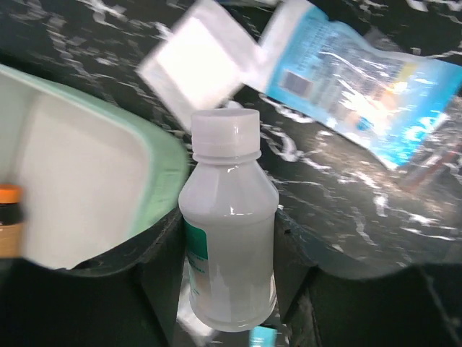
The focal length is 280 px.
Counting only the direction the gripper points, the amber orange-capped bottle at (11, 217) is ahead of the jaw tips by 95 millimetres.
The approach-axis offset between the TCP and the blue-white pouch at (384, 99) is 130 millimetres.
In the photo, the amber orange-capped bottle at (11, 217) is found to the left of the gripper.
The left/right displacement of the blue-white pouch at (384, 99) relative to the tool tip is 136 millimetres right.
The Euclidean distance from the gripper fingertips to the white bottle at (228, 196) is 37 millimetres.
